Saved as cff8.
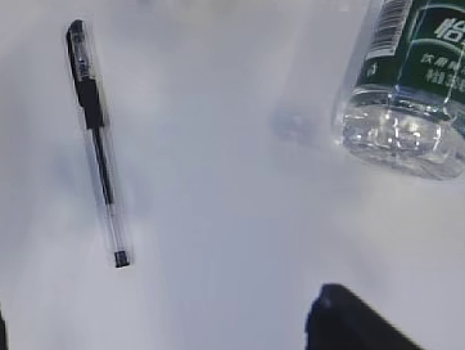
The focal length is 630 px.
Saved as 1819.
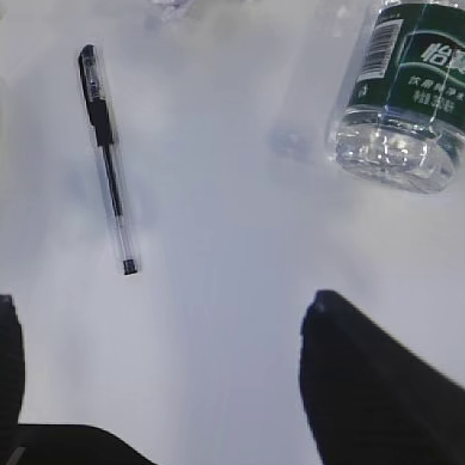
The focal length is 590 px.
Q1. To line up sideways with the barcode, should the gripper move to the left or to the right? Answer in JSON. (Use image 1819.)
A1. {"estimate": "right"}

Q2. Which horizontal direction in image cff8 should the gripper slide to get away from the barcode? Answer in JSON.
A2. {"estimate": "left"}

